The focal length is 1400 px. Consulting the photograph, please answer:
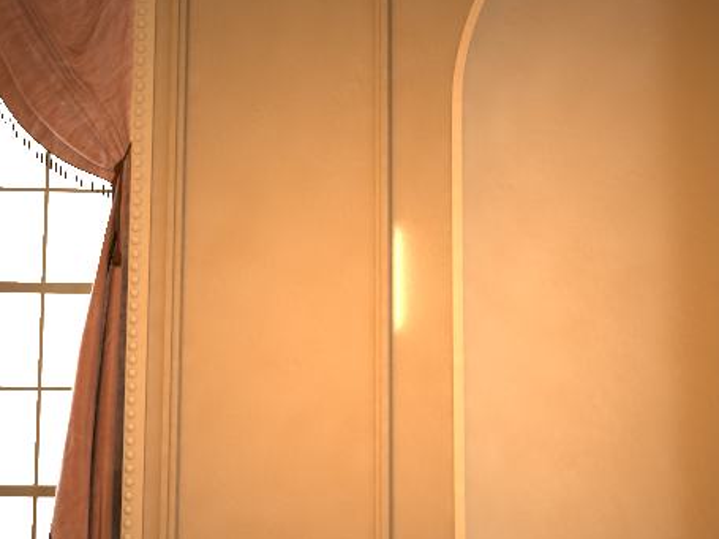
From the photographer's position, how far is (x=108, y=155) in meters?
4.17

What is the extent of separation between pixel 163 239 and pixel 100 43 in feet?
2.13

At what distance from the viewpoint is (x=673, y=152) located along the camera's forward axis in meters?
3.78

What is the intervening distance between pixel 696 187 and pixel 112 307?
166 centimetres

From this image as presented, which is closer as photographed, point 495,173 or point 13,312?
point 495,173

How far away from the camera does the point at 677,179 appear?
3.76 m

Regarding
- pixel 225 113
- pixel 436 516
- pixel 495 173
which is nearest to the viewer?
pixel 436 516

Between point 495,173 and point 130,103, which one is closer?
point 495,173

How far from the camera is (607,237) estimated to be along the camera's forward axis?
378cm

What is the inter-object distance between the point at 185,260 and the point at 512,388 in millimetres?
1028

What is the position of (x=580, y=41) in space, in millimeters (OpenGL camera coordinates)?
(602, 617, -3858)

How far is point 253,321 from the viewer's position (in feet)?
12.8

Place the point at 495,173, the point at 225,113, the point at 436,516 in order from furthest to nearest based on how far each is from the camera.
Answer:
the point at 225,113 > the point at 495,173 > the point at 436,516

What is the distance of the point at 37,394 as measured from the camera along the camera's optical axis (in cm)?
423

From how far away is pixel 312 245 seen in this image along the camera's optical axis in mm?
3858

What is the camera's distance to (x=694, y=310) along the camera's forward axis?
3661 mm

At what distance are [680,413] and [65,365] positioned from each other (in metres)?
1.84

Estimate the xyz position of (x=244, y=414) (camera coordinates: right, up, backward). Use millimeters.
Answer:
(-318, -401, -3845)

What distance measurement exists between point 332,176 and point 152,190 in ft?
1.89

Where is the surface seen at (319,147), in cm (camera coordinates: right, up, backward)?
(-11, 33, -391)

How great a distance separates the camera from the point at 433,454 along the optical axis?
11.6ft

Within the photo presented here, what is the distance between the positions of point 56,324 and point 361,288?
1077 mm

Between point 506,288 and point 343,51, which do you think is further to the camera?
point 343,51
